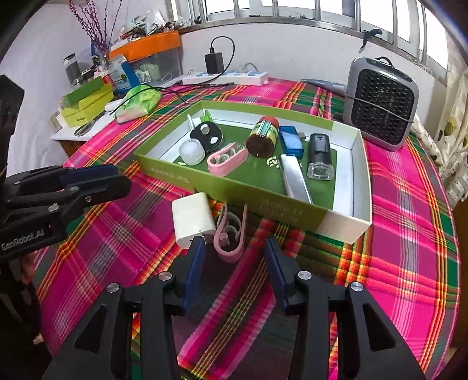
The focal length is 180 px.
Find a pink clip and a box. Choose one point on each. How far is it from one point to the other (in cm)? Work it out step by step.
Pink clip: at (228, 158), depth ≈ 17.7 cm
Box: at (343, 218), depth ≈ 10.9 cm
Gap across the image ≈ 9.8 cm
Depth gap = 17.7 - 10.9 = 6.8 cm
Straight-line distance = sqrt(gap across the image^2 + depth gap^2) = sqrt(9.8^2 + 6.8^2) = 11.9 cm
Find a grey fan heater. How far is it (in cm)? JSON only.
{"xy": [369, 98], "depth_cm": 16.8}
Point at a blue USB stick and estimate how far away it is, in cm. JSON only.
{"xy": [291, 144], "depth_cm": 18.9}
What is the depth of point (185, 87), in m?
0.429
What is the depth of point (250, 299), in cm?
11.2
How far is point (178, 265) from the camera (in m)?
0.086
